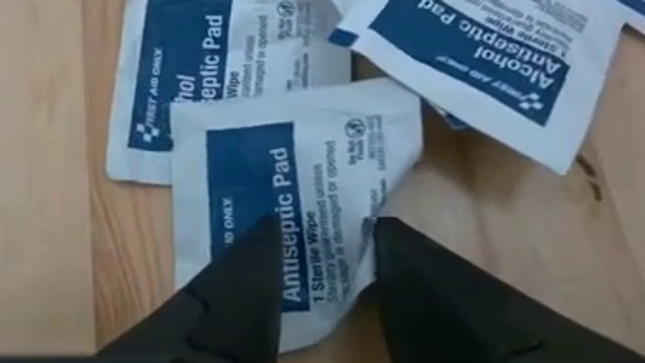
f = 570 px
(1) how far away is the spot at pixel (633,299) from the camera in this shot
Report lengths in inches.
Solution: around 4.1 in
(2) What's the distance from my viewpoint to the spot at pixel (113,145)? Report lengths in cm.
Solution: around 10.0 cm
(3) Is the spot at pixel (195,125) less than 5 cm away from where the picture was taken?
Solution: no
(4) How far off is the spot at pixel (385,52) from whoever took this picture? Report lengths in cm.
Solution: around 10.4 cm
